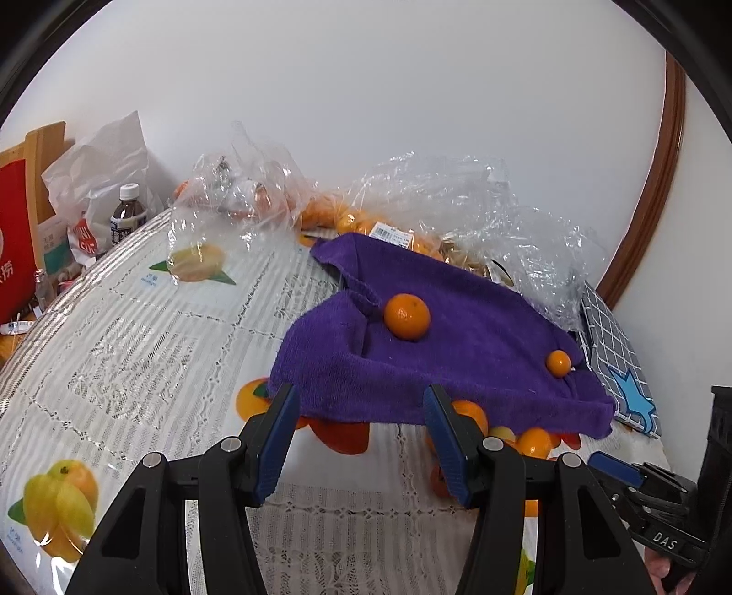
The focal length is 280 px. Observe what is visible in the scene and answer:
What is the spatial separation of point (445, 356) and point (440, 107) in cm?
41.6

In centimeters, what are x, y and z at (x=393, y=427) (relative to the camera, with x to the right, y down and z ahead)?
(2.1, 7.2, 17.5)

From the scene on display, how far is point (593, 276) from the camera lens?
0.57m

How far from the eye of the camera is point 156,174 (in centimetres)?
39.4

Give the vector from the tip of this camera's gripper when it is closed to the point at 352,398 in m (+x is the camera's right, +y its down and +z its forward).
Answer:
(-0.005, 0.013, 0.031)

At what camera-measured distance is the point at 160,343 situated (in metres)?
0.16

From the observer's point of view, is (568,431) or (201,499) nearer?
(201,499)

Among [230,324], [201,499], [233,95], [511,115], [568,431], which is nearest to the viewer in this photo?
[201,499]

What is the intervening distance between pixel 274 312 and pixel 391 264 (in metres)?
0.16

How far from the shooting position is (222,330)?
0.19 meters

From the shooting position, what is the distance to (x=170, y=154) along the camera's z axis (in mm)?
377

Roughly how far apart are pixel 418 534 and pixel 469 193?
0.47 meters

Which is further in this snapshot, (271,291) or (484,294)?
(484,294)

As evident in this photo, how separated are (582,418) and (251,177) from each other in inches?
17.54

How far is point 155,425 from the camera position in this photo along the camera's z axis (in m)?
0.12

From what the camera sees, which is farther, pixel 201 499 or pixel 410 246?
pixel 410 246

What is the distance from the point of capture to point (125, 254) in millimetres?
207

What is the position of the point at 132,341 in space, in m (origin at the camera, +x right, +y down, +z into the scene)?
(-0.158, 0.016, 0.147)

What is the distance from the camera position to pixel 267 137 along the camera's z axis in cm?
39.0

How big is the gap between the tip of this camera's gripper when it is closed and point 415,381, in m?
0.05

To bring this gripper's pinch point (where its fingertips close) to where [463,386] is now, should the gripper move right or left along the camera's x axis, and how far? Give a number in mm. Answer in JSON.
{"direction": "right", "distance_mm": 67}

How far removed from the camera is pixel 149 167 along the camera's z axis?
1.255 ft

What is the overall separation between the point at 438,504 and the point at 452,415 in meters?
0.09

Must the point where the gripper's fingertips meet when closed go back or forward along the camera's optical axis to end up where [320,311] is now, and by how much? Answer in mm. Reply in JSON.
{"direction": "forward", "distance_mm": 54}

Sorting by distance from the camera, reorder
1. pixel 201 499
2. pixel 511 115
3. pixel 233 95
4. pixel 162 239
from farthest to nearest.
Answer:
pixel 511 115, pixel 233 95, pixel 162 239, pixel 201 499

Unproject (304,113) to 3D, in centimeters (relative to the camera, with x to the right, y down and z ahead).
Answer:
(-9.4, -33.7, 37.1)

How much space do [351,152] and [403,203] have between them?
0.13 metres
